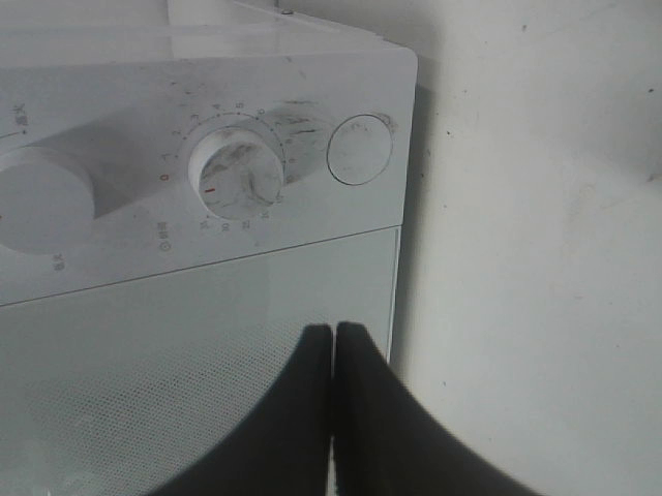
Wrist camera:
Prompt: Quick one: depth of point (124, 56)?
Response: 7.8 in

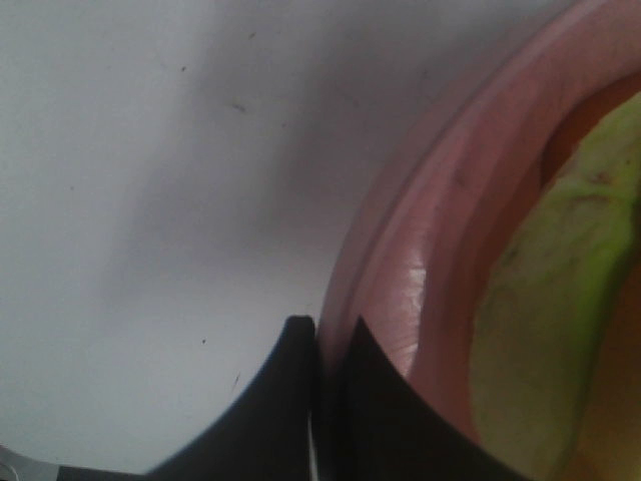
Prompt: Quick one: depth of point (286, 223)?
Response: 7.9 in

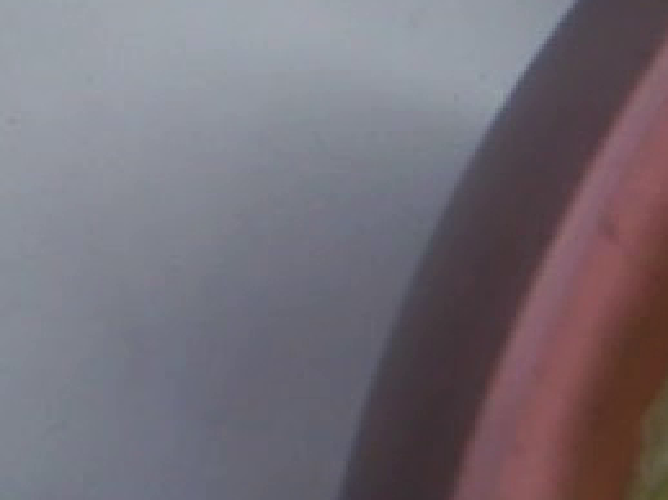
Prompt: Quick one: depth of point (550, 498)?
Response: 5.2 in

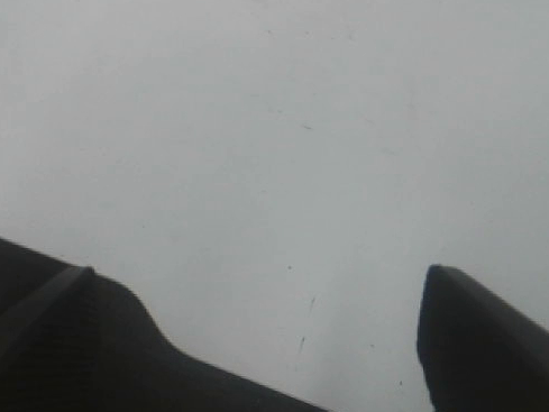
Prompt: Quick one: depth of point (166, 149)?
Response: 14.8 in

